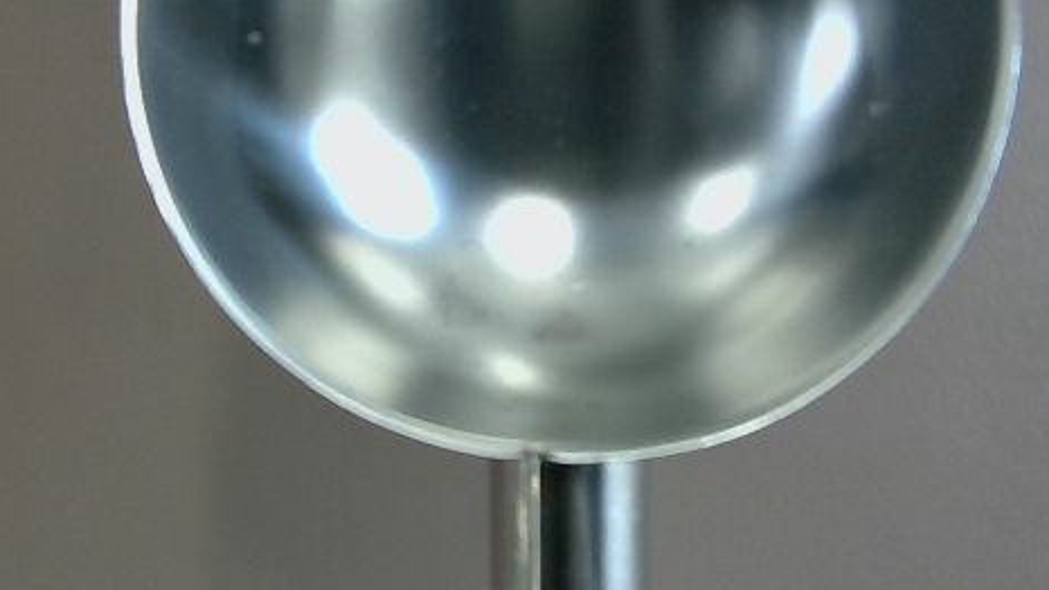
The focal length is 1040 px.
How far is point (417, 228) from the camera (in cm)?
13.3
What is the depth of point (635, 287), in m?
0.133
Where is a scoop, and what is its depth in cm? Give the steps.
Pixel: (570, 64)
Endpoints: (196, 267), (944, 267)
Size in the image = 944 − 196 = 748 px
True size ≈ 9.3 cm
Depth = focal length × true size / size in the image = 1040 × 9.3 / 748 = 12.9 cm
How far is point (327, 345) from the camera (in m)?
0.125
